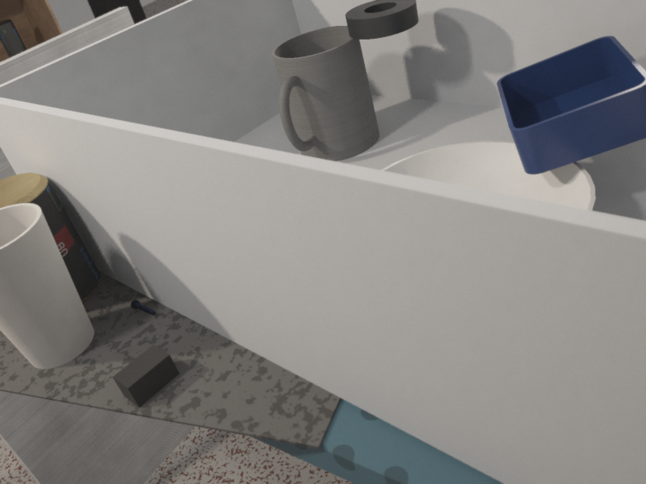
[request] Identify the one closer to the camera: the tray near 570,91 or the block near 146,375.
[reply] The block
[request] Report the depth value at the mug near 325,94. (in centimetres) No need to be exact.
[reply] 61 cm
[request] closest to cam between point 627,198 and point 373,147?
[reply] Point 627,198
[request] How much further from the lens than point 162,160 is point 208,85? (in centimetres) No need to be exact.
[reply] 35 cm
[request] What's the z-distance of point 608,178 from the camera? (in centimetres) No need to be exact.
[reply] 51 cm
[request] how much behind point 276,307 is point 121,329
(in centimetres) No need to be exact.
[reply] 13 cm
